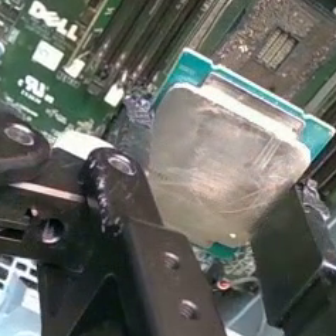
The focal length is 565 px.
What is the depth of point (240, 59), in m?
0.284
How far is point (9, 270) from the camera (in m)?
0.358
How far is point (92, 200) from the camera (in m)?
0.102
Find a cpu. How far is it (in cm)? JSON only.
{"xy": [221, 157], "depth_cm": 14.4}
